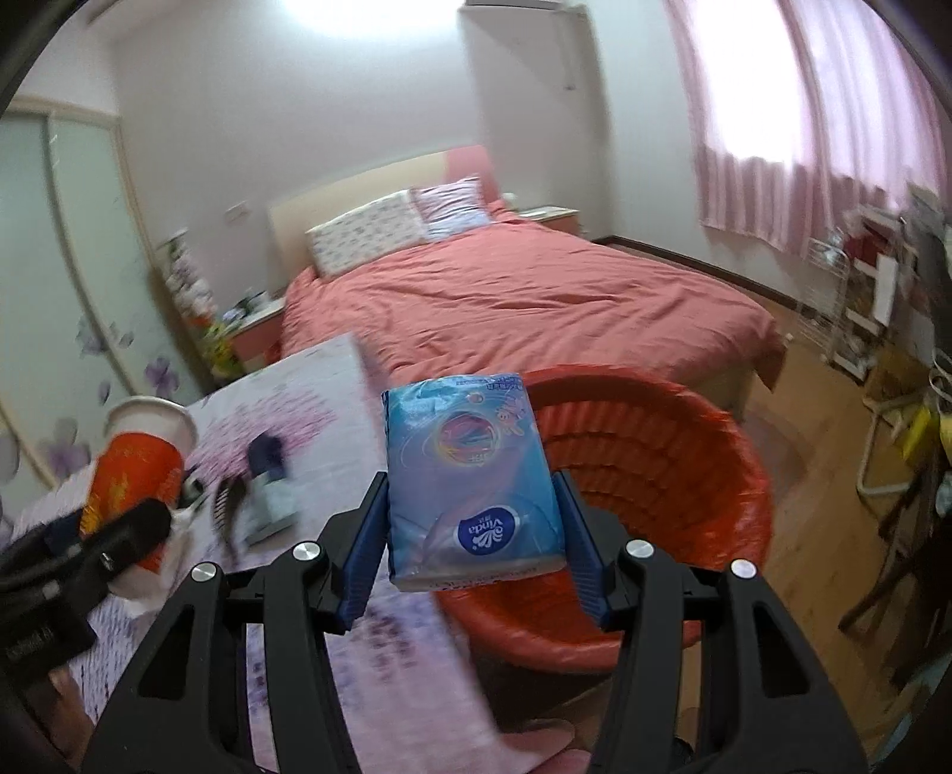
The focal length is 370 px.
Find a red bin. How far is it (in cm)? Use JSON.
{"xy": [701, 477], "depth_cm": 28.7}
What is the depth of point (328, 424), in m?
0.36
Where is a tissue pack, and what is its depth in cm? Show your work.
Position in the image: (470, 465)
Edges: (388, 490), (548, 469)
Size in pixels = √((548 − 388)² + (490 − 469)²) = 161 px
True size ≈ 4.5 cm
Distance from the camera = focal length × true size ÷ size in pixels = 370 × 4.5 ÷ 161 = 10.3 cm
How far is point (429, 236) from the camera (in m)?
2.05
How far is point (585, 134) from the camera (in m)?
2.38
